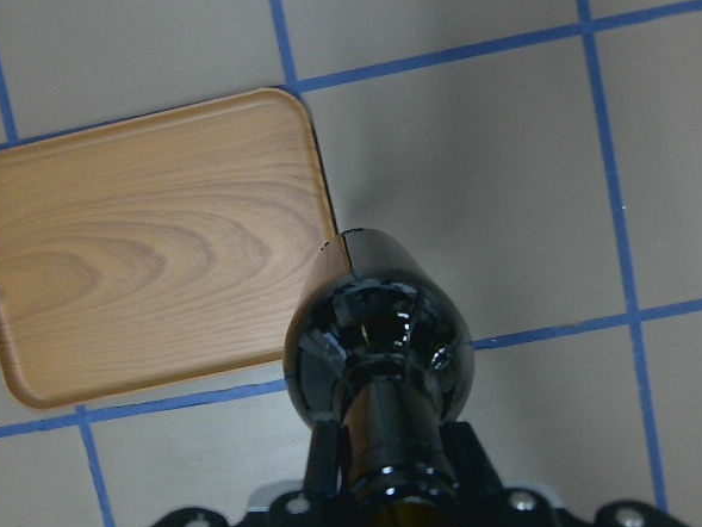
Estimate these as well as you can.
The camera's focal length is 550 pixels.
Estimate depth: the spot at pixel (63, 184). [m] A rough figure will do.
0.47 m.
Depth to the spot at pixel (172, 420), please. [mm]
491 mm.
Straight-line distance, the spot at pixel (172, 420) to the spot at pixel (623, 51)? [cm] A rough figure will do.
49 cm.
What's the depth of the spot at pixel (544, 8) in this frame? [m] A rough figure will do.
0.44 m.
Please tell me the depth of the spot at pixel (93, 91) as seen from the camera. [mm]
461 mm.
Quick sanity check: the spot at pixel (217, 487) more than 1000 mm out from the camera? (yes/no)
No.
